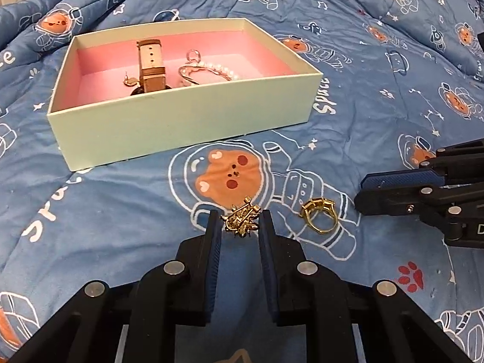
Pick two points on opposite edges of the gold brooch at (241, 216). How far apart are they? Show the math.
Actual size ≈ 1.5 cm
Endpoints: (235, 206), (251, 231)
Apparent size = √((251 - 235)² + (231 - 206)²) = 30 px
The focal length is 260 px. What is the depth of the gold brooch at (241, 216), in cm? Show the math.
Distance = focal length · actual size / apparent size = 260 · 1.5 / 30 = 13.0 cm
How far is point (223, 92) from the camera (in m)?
0.168
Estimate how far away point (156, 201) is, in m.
0.150
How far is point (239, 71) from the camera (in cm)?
28.4
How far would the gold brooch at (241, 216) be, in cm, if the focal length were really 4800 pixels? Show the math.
Distance = focal length · actual size / apparent size = 4800 · 1.5 / 30 = 240.0 cm
